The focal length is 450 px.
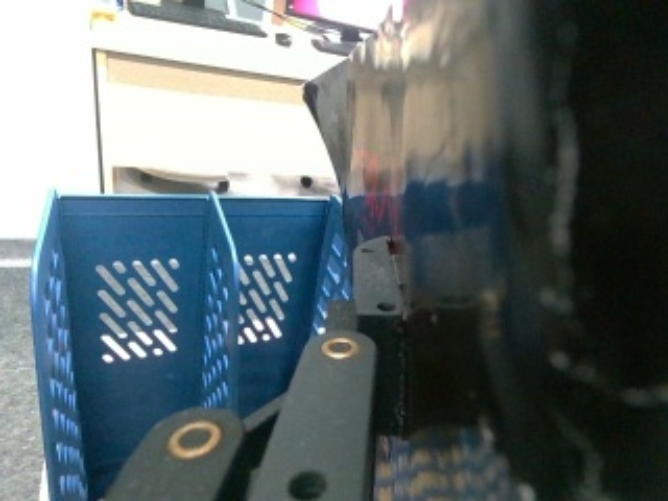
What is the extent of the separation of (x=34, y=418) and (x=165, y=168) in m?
0.824

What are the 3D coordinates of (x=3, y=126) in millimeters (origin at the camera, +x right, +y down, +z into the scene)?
(-921, -346, 1298)

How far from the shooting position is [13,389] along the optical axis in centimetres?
112.9

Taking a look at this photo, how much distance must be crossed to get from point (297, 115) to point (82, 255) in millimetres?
1383

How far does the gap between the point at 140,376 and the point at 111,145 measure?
130.7cm

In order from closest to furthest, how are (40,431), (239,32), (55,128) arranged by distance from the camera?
(40,431) → (55,128) → (239,32)

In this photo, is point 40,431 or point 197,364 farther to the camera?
point 40,431

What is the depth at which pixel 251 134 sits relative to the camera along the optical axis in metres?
1.564

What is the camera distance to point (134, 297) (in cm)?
30.6

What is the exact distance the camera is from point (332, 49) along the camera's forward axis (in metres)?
1.753

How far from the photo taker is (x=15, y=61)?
4.018ft

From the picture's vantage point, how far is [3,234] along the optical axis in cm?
146.9

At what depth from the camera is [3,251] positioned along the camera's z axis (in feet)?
4.887

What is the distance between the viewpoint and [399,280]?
9.8cm

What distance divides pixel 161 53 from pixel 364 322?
1466 millimetres

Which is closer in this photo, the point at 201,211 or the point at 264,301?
the point at 201,211

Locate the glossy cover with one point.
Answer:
(539, 259)

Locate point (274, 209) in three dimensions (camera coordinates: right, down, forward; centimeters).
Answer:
(-4.0, -2.8, 31.2)
